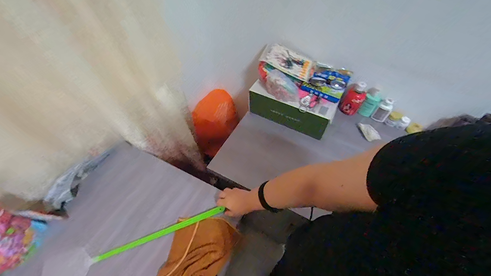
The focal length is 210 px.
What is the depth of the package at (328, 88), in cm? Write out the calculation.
Edges: (302, 82), (341, 98)
True size ≈ 15.6 cm
Size in pixels = √((341 − 302)² + (98 − 82)²) = 42 px
Distance = focal length × true size ÷ size in pixels = 210 × 15.6 ÷ 42 = 78.0 cm
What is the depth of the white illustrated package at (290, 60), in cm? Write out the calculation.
Edges: (263, 51), (312, 74)
True size ≈ 20.9 cm
Size in pixels = √((312 − 263)² + (74 − 51)²) = 54 px
Distance = focal length × true size ÷ size in pixels = 210 × 20.9 ÷ 54 = 81.3 cm
